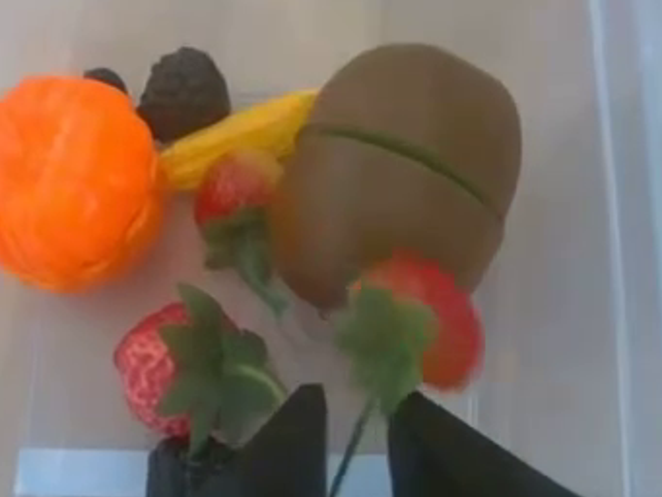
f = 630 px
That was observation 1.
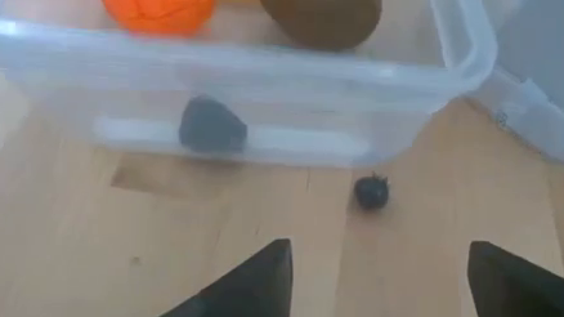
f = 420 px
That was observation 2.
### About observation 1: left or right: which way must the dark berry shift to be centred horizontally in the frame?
right

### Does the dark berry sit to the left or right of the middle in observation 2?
right

